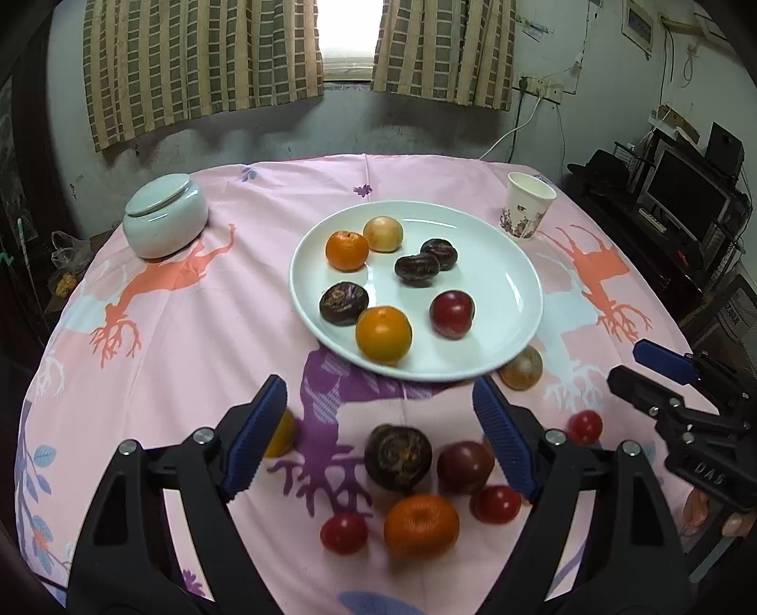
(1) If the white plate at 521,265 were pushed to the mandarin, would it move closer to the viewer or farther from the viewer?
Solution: closer
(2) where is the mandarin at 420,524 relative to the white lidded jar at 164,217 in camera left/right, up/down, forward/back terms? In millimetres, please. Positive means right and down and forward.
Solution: +297, +232, -161
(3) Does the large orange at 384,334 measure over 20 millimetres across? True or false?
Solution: true
